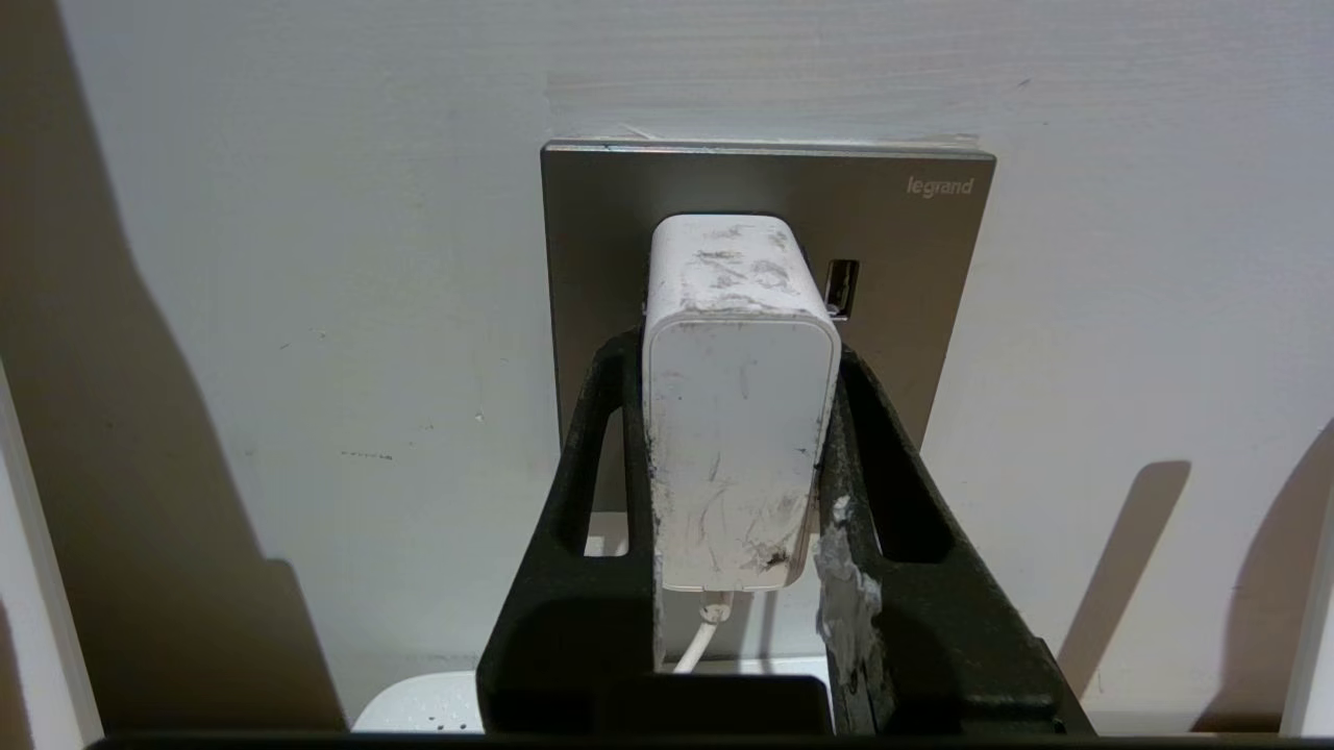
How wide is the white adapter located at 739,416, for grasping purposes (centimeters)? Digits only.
3.0
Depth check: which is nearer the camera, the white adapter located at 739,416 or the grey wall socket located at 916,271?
white adapter
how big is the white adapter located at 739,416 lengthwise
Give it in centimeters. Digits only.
7.0
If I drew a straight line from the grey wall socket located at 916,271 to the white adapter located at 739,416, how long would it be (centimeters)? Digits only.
6.1
